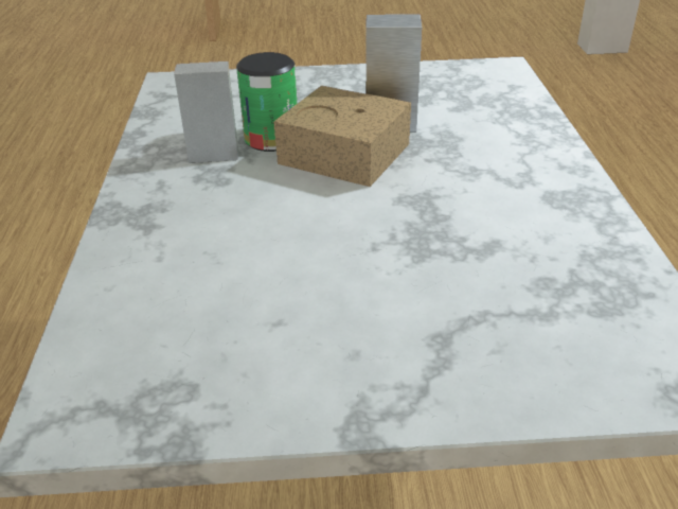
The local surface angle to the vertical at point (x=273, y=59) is 90°.
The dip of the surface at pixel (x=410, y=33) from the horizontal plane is 89°.
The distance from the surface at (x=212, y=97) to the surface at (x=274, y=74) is 8.1cm.
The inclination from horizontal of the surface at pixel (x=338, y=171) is 90°.
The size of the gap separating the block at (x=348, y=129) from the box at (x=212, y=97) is 5.3cm.
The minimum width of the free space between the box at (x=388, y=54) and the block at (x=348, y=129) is 0.6cm.
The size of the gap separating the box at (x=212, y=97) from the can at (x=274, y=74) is 1.2cm.
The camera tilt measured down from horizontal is 37°.
